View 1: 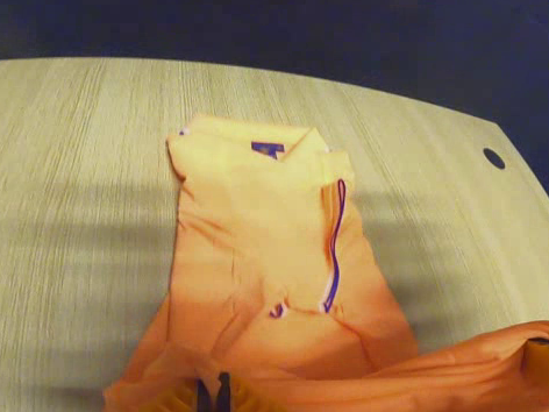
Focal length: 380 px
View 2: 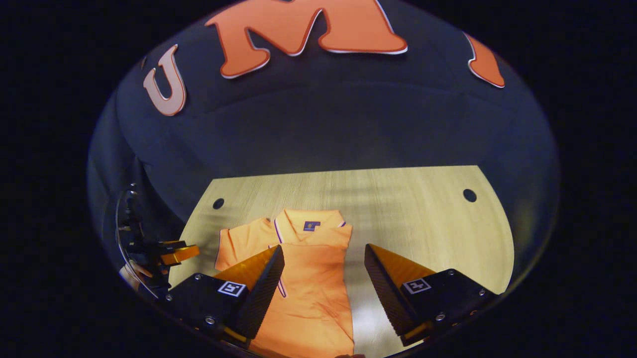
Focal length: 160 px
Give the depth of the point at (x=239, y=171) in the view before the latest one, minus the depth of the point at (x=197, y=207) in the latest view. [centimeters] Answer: -6.5 centimeters
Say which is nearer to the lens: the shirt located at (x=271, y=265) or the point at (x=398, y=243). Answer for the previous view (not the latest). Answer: the shirt located at (x=271, y=265)
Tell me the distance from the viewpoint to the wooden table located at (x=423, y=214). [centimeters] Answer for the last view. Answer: approx. 34.5 centimeters
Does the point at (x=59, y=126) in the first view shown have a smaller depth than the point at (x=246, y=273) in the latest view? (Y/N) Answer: N
